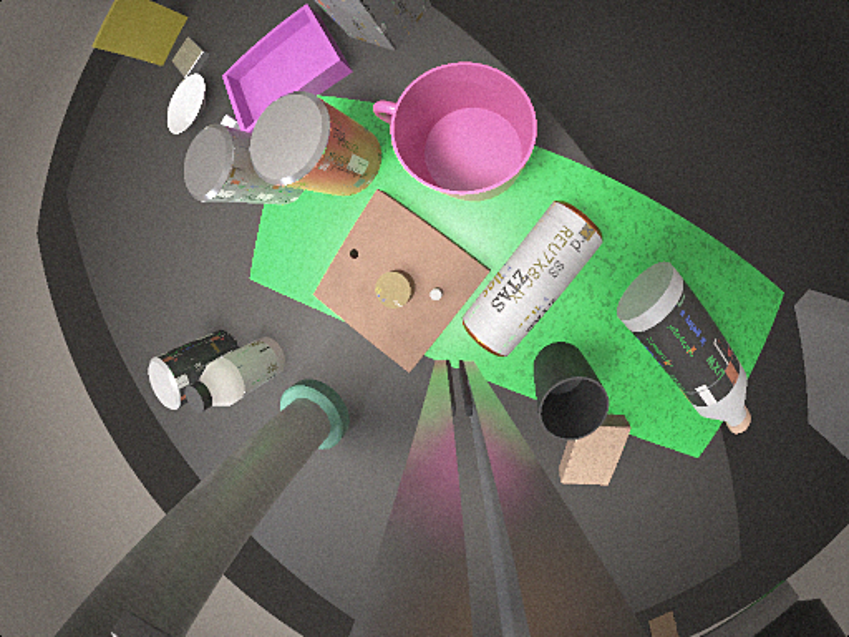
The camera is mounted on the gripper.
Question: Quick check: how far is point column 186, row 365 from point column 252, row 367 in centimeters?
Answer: 8.6 cm

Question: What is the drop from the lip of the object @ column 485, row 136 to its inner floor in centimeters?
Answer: 7.8 cm

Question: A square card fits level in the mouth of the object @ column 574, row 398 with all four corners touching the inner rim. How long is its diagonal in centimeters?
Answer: 5.2 cm

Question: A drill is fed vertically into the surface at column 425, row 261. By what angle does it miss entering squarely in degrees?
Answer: 0°

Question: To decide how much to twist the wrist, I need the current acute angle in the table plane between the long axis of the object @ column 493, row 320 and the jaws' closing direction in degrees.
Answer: 55°

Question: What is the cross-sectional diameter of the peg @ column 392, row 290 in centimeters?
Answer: 3.3 cm

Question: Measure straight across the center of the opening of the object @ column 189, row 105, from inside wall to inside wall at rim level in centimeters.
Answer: 8.7 cm

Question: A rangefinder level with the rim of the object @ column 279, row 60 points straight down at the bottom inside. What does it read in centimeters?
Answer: 2.4 cm

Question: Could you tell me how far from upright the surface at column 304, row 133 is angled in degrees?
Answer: 90°

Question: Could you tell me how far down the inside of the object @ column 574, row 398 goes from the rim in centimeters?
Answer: 7.7 cm

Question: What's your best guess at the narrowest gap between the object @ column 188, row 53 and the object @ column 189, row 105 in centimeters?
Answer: 1.6 cm

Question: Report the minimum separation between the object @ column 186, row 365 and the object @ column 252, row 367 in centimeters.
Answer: 2.2 cm

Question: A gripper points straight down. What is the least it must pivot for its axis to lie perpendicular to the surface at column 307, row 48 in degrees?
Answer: 0°

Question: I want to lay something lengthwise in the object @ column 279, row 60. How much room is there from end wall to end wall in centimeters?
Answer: 12.4 cm

